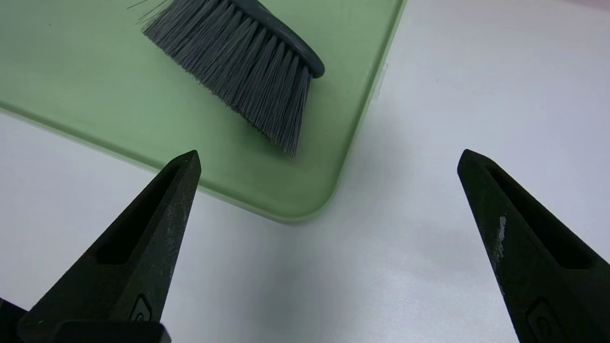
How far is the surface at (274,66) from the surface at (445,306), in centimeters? Approximately 20 cm.
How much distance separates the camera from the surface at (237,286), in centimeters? 25 cm, roughly.
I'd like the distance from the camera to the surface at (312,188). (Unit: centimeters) 25 cm from the camera.
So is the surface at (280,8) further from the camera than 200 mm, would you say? yes
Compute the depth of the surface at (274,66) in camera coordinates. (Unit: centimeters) I'd say 22 cm.
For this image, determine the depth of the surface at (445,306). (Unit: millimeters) It's about 234 mm away.
